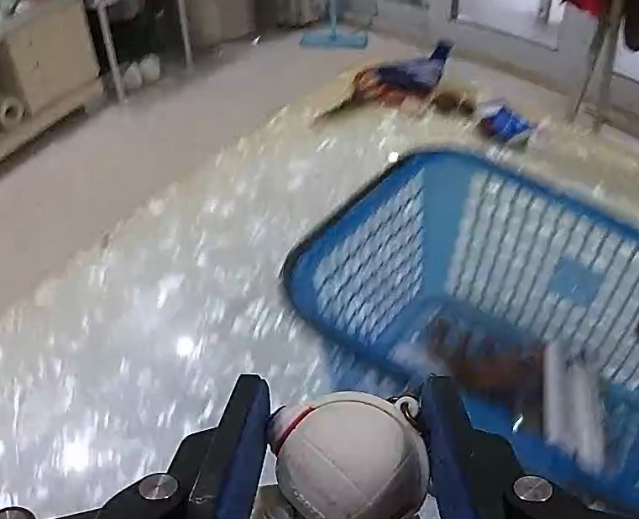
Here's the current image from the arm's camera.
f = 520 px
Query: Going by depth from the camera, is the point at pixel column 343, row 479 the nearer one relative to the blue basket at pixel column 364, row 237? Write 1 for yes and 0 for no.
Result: 1
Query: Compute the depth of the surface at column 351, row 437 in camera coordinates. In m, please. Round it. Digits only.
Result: 0.10
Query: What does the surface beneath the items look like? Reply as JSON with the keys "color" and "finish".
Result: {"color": "white", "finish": "shiny"}
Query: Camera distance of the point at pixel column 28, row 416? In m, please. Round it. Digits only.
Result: 0.36
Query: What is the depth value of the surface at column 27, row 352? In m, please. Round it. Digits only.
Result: 0.41
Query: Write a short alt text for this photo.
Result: Gripper holding a ball-like keychain near a basket
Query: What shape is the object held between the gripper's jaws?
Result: It is round, like a ball.
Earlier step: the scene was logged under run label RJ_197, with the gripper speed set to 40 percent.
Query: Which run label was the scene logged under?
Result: RJ_197
